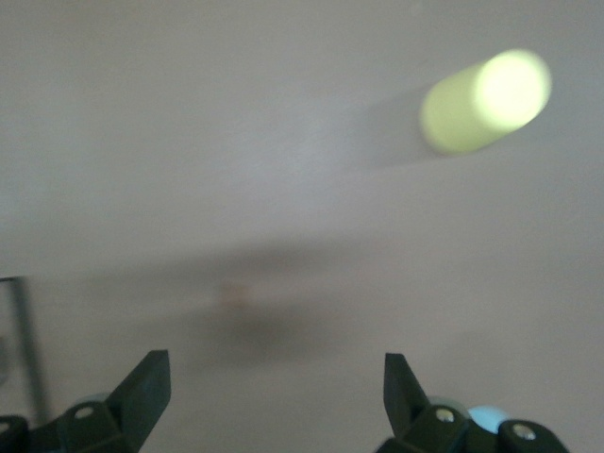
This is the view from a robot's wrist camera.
Where along the depth axis is the yellow cup at pixel <486, 100>, counting from the camera? Answer in a sentence.
Answer:
The camera depth at the yellow cup at pixel <486, 100> is 0.277 metres.
Based on this photo, what's the distance between the spot at pixel <115, 76> and the yellow cup at pixel <486, 100>? Answer in a sentence.
Answer:
The segment joining the spot at pixel <115, 76> and the yellow cup at pixel <486, 100> has a length of 0.321 metres.
For this image, is the spot at pixel <394, 303> less than 0.2 metres away from the camera?
Answer:
nope
Depth reading at the spot at pixel <263, 281>? Answer in a sentence.
Answer:
The spot at pixel <263, 281> has a depth from the camera of 0.356 metres.
I want to know how far the spot at pixel <207, 187> is from the camera. Answer in a sentence.
Answer:
In this image, the depth of the spot at pixel <207, 187> is roughly 0.347 metres.
